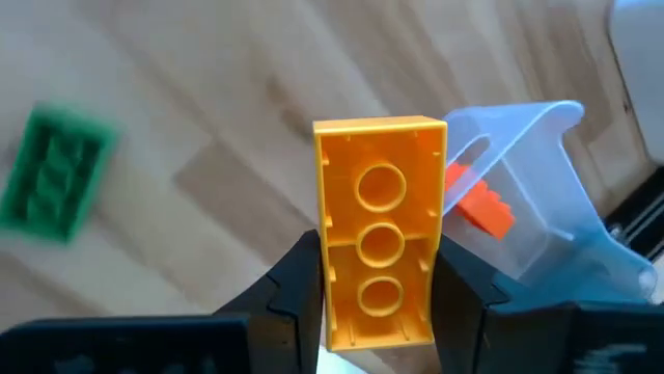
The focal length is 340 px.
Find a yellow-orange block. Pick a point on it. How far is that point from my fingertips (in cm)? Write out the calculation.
Where the fingertips would meet: at (371, 245), depth ≈ 10.9 cm
Yellow-orange block: at (379, 154), depth ≈ 8.2 cm
Ahead = object depth - fingertip depth = 8.2 - 10.9 = -2.7 cm
Right of the fingertips ≈ -0.1 cm
Down from the fingertips ≈ -2.7 cm
Total distance = √(ahead² + right² + down²) = √((-2.7)² + (-0.1)² + (-2.7)²) = 3.8 cm
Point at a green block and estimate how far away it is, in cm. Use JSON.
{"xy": [67, 145], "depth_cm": 16.0}
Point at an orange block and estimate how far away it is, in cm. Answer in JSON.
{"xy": [485, 211], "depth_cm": 23.3}
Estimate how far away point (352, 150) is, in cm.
8.1
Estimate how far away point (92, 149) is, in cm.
16.4
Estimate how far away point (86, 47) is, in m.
0.17
